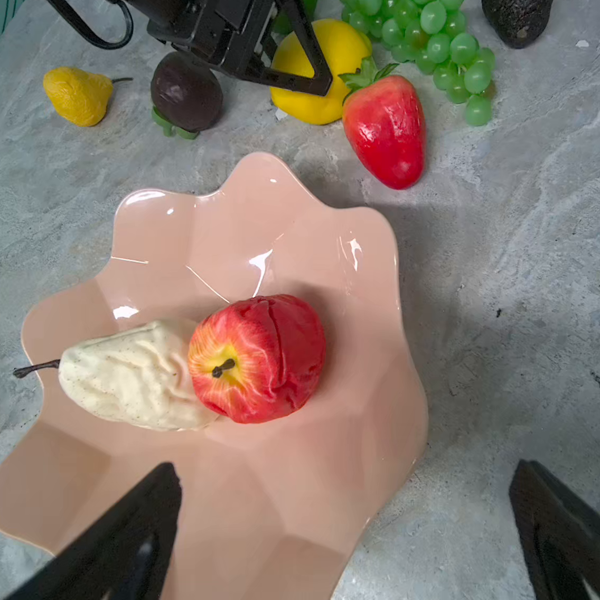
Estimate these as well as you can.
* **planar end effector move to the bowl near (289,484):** Left 2.9 cm; down 9.9 cm.
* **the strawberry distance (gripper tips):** 21.4 cm.
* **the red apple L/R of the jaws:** Left.
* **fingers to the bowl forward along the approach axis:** 6.8 cm.
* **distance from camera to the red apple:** 17.2 cm.
